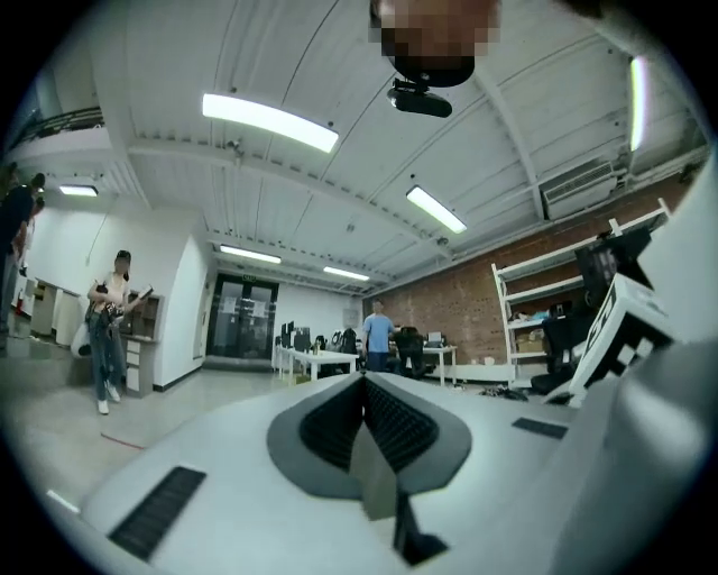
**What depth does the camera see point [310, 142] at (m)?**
1.15 metres

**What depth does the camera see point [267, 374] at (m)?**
3.65 metres

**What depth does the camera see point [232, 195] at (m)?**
2.02 metres

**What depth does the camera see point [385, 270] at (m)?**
4.78 metres

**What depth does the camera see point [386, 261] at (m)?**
4.09 metres

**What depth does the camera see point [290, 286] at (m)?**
5.01 metres

